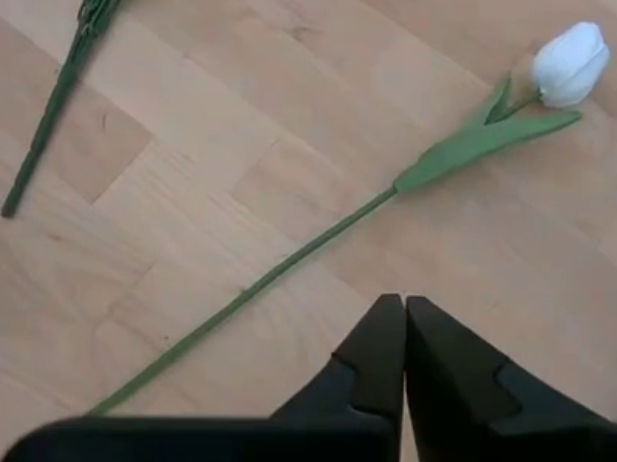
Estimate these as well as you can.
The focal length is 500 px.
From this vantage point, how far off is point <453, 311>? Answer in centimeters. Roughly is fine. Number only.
24
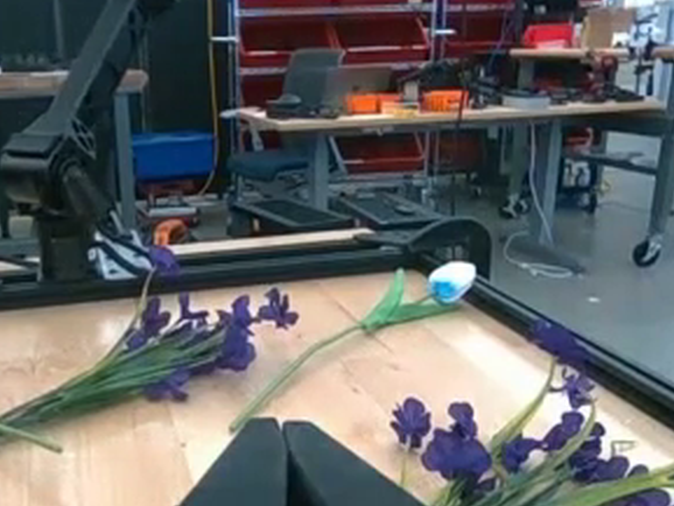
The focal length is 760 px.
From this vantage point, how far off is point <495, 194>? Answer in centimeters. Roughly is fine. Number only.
425
